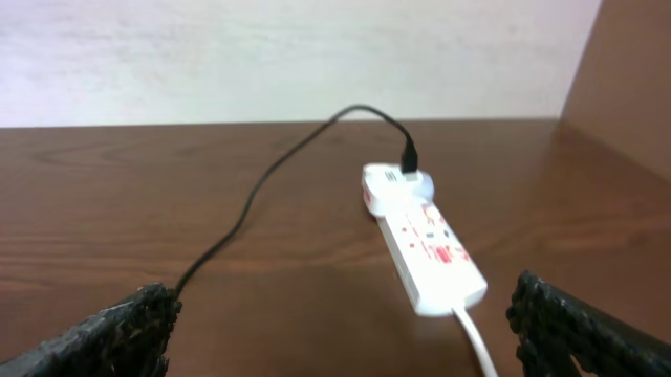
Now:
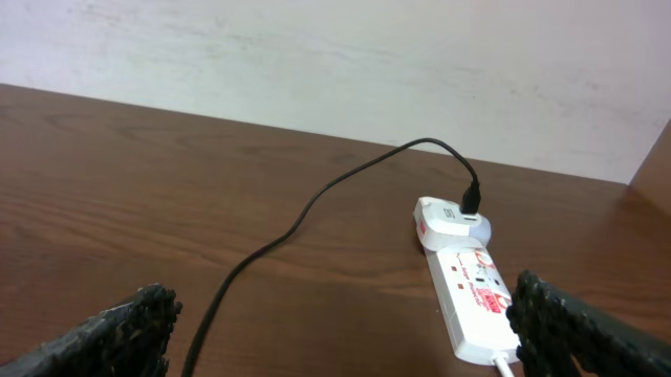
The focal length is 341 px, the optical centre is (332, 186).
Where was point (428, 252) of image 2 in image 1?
[379, 219]
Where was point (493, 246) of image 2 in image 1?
[439, 200]
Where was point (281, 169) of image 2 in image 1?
[221, 165]
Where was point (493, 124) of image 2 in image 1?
[426, 82]
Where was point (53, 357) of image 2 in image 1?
on the gripper
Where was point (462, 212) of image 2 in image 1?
[403, 172]
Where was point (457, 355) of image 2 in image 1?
[417, 312]
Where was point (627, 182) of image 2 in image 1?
[558, 116]
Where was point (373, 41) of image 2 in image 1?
[291, 17]
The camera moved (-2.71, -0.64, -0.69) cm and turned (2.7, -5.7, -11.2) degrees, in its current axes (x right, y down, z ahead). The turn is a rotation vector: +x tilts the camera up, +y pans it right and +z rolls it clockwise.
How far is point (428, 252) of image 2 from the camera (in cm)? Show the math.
In image 1: (379, 219)
Lens distortion: small
Corrected for the turn = (379, 219) rotated by (-2.7, 5.7, 11.2) degrees = (405, 248)
Disparity in x = 405 - 428 = -23 px
Pixels from centre = 405 - 332 = 73 px
Depth = (focal length * move right - pixels from centre * move ahead) / disparity = (341 * (-2.71) - 73 * (-0.69)) / (-23) = (-924.11 - (-50.37)) / (-23) = -873.74 / (-23) = 38.0 cm
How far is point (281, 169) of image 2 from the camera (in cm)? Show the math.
In image 1: (221, 165)
Lens distortion: small
Corrected for the turn = (221, 165) rotated by (-2.7, 5.7, 11.2) degrees = (262, 164)
Disparity in x = 262 - 281 = -19 px
Pixels from centre = 262 - 332 = -70 px
Depth = (focal length * move right - pixels from centre * move ahead) / disparity = (341 * (-2.71) - (-70) * (-0.69)) / (-19) = (-924.11 - 48.3) / (-19) = -972.41 / (-19) = 51.2 cm
